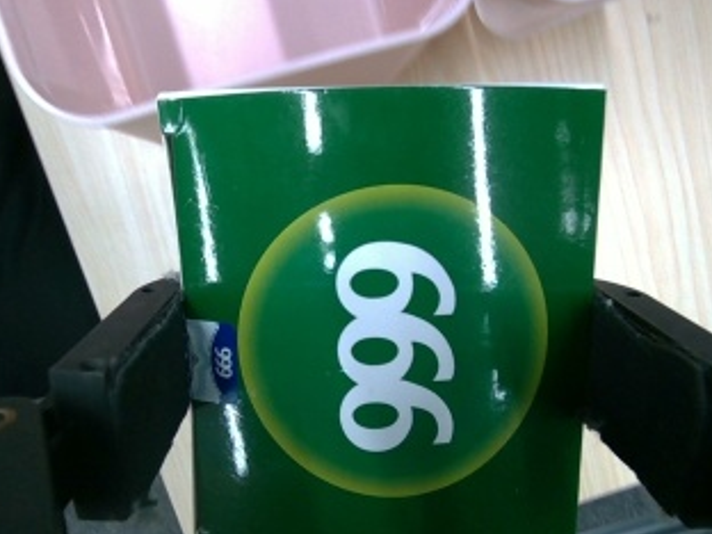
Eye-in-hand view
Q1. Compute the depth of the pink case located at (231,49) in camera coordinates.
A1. 0.279 metres

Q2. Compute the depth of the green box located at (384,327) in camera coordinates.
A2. 0.081 metres

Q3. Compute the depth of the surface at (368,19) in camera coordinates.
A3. 0.285 metres

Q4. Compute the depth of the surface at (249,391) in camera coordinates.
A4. 0.085 metres

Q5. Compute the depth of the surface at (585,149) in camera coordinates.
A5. 0.081 metres

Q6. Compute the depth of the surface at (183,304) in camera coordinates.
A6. 0.086 metres

